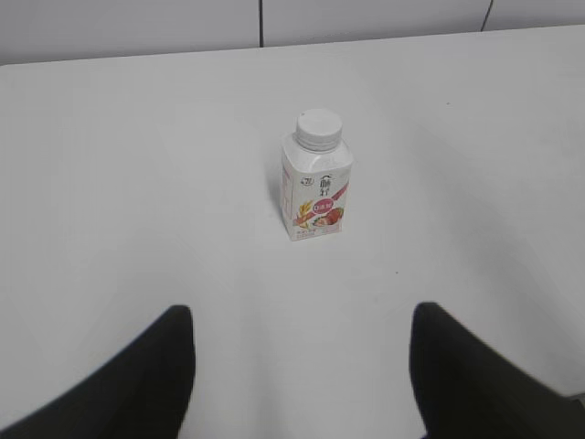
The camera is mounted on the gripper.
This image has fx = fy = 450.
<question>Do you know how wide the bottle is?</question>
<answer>Edge to edge, the bottle spans 57 millimeters.</answer>
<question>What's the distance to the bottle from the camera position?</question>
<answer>The camera is separated from the bottle by 365 millimeters.</answer>
